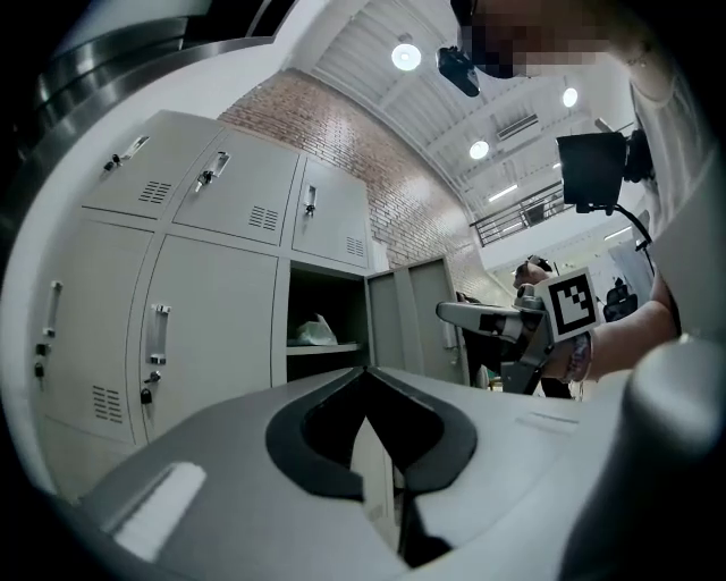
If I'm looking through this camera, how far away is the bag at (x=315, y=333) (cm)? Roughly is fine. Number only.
47
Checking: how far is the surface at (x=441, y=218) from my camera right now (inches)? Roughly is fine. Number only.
104
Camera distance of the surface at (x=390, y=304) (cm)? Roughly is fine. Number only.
50
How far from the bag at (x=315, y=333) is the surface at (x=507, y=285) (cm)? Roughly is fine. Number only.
578
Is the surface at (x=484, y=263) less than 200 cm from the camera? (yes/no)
no
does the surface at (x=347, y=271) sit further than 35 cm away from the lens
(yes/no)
yes
